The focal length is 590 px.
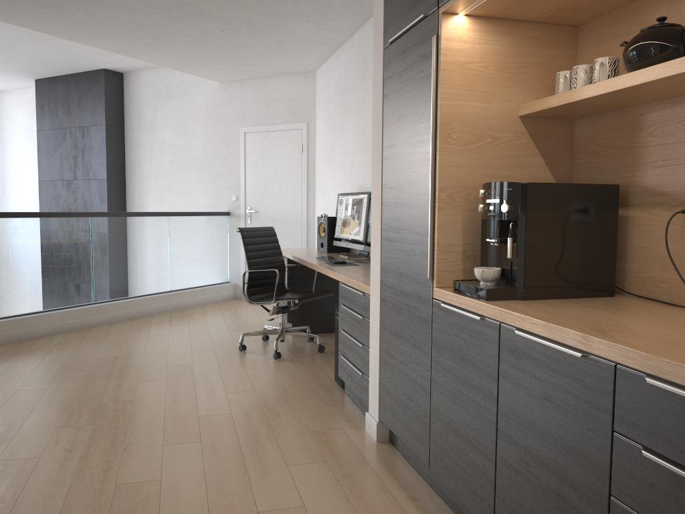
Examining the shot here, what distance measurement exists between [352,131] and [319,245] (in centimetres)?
108

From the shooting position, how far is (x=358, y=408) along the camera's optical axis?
3420 mm

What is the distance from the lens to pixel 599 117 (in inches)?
88.4

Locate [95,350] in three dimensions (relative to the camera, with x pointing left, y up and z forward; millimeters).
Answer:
(1986, -750, 4768)

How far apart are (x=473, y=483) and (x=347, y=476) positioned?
0.72 m

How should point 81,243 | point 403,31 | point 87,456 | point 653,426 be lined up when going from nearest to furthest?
point 653,426 < point 403,31 < point 87,456 < point 81,243

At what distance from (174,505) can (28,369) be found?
246cm

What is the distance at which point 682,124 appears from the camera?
187 centimetres

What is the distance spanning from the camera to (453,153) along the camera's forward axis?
2.25 m

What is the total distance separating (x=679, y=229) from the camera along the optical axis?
1.89 metres

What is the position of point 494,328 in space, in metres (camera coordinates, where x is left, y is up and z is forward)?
(-0.47, -0.23, 1.86)

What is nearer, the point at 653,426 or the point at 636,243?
the point at 653,426

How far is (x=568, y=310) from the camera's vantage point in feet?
5.84

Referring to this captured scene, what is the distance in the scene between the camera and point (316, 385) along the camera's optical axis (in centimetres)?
386

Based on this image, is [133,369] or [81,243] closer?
[133,369]

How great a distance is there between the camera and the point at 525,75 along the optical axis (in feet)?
7.57

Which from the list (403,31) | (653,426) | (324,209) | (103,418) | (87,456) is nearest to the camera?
(653,426)

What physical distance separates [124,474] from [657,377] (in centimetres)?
219

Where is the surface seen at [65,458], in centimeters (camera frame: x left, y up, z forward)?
(127, -92, 272)

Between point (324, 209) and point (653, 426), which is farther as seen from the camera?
point (324, 209)

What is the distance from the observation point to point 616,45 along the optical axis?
215 centimetres

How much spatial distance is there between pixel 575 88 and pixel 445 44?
495 millimetres

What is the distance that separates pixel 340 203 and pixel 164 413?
2504mm
